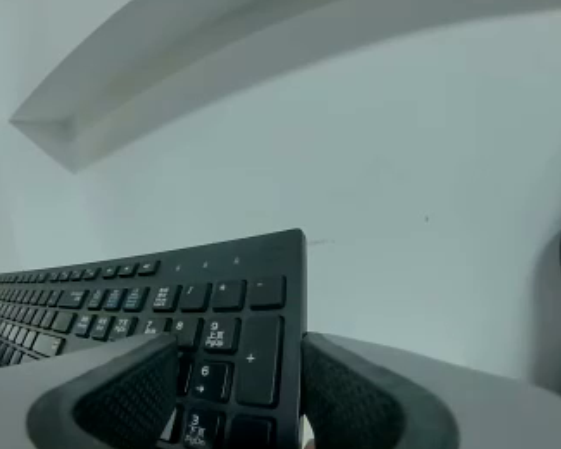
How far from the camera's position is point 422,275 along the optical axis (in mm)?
407

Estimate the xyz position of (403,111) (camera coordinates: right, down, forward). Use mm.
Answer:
(228, -201, 436)

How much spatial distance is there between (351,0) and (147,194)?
62.5 cm

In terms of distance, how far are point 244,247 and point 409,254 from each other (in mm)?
363

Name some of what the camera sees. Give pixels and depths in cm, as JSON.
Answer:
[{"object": "keyboard", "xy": [221, 408], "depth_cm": 9.5}]

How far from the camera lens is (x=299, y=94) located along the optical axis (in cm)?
47.0

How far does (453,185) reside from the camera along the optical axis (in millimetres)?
392

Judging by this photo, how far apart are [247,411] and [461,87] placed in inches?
22.24

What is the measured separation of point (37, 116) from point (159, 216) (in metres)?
0.47

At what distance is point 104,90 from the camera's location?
1.822 feet

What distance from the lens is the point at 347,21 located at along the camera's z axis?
1.368 feet

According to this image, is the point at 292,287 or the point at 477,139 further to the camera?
the point at 477,139

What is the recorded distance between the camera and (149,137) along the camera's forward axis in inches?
22.22

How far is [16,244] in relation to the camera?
0.53 m

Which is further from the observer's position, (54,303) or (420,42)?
(420,42)

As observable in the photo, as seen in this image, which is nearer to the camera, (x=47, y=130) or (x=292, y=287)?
(x=292, y=287)

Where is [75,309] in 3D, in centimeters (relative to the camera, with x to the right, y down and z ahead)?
(-12.5, 5.6, 12.9)

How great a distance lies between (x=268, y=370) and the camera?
100mm
